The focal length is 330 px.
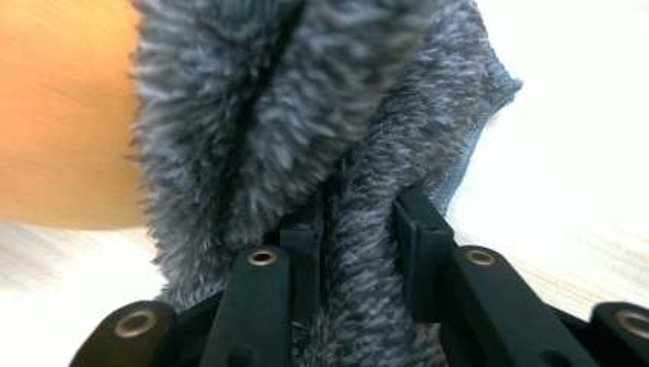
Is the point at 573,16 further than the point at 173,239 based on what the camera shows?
Yes

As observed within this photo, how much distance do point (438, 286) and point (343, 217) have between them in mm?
29

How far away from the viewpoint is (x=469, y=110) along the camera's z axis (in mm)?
100

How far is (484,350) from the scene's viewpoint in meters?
0.05

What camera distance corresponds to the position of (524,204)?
132 millimetres

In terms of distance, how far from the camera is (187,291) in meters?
0.09

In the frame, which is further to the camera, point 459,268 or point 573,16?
point 573,16

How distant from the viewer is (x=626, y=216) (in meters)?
0.13

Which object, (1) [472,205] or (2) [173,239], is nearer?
(2) [173,239]

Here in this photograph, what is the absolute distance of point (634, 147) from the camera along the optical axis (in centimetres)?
13.7

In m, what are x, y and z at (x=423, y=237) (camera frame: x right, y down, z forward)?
(0.022, 0.012, 0.074)

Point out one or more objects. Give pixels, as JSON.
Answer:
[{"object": "fuzzy grey cloth", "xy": [306, 115]}]

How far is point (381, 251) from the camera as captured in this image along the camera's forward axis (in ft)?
0.28

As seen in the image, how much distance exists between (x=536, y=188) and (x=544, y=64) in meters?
0.06

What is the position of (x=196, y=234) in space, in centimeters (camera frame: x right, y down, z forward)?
(-3.3, 1.3, 8.6)

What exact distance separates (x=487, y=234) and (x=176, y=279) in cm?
11.1

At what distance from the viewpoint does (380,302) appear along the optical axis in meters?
0.08
